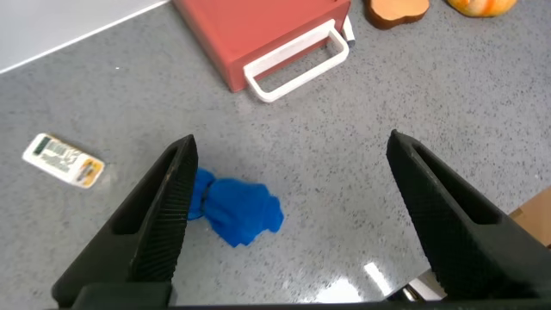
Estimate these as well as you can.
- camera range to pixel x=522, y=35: 45.2 cm.
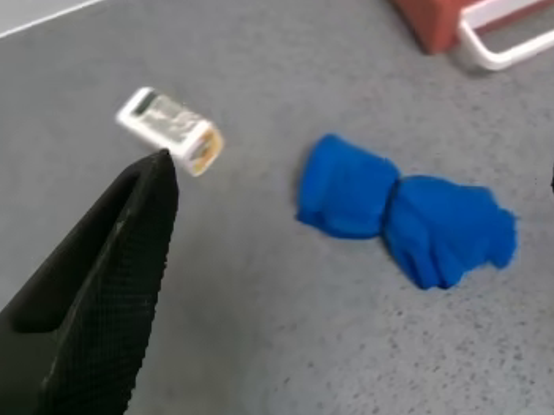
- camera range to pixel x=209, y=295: 42.1 cm.
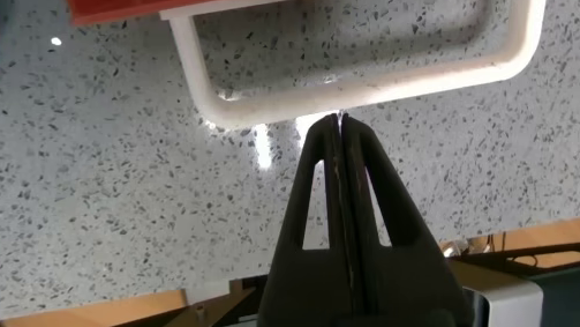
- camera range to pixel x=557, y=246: 35.4 cm.
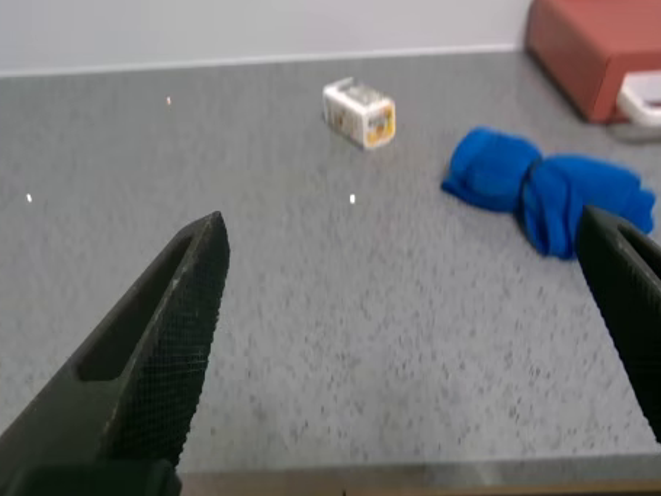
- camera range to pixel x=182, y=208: 44.1 cm.
